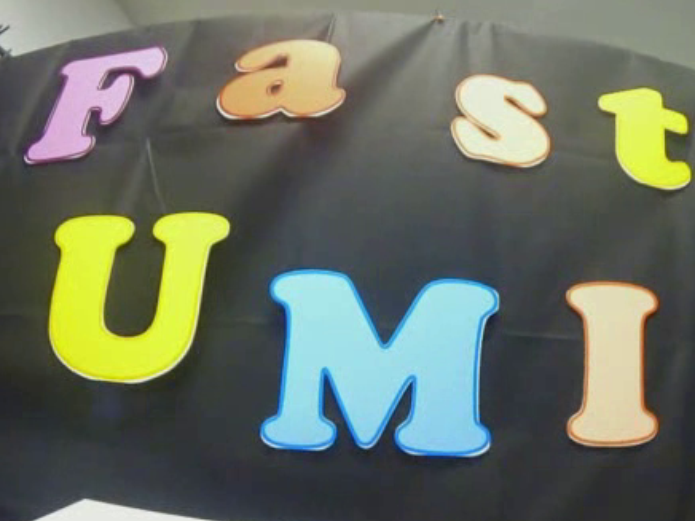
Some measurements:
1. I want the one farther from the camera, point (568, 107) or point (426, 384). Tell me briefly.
point (568, 107)
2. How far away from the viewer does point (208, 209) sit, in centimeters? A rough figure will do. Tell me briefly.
84 cm.
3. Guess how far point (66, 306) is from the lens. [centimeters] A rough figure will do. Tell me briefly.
Depth: 79 cm.
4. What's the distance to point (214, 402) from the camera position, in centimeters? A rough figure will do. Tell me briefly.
Roughly 73 cm.
